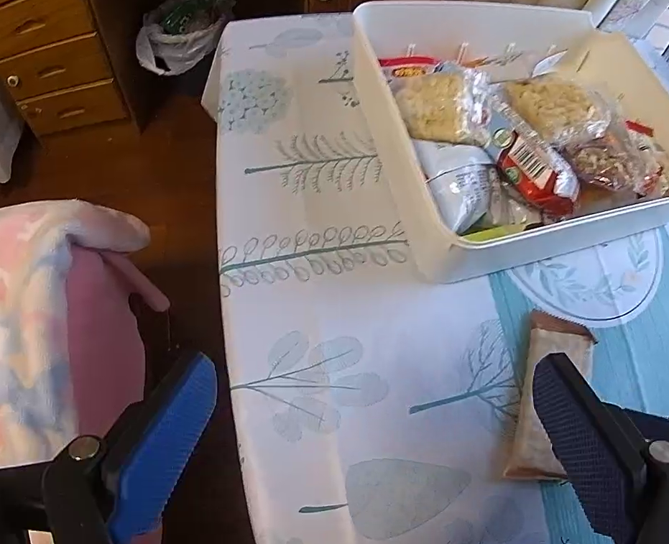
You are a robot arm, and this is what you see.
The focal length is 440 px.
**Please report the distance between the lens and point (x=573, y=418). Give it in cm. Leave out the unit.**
8.8

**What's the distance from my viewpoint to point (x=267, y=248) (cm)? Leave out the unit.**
34.2

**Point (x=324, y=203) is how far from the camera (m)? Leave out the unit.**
0.360

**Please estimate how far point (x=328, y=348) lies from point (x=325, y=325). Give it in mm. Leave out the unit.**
17

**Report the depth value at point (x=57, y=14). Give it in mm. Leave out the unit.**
734

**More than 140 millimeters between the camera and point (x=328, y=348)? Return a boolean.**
True

